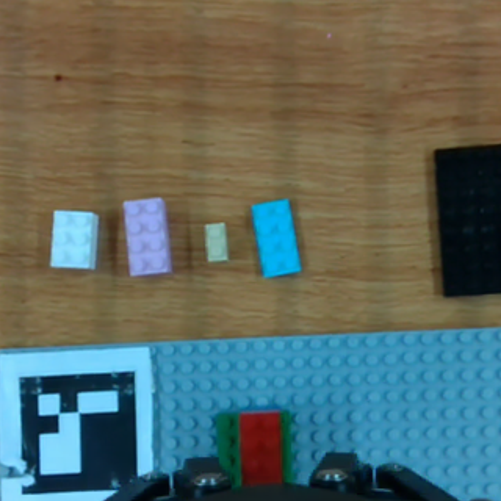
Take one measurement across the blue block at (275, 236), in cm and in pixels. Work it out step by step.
Actual size ≈ 3.1 cm
Edges: (270, 203), (282, 274)
Size in the image = √((282 - 270)² + (274 - 203)²) = 72 px
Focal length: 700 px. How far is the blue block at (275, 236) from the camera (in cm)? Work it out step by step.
Depth = focal length · actual size / size in the image = 700 · 3.1 / 72 = 30.1 cm
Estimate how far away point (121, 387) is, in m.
0.306
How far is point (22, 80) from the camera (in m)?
0.316
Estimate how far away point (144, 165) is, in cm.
31.3
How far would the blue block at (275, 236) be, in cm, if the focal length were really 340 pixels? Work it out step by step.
Depth = focal length · actual size / size in the image = 340 · 3.1 / 72 = 14.6 cm
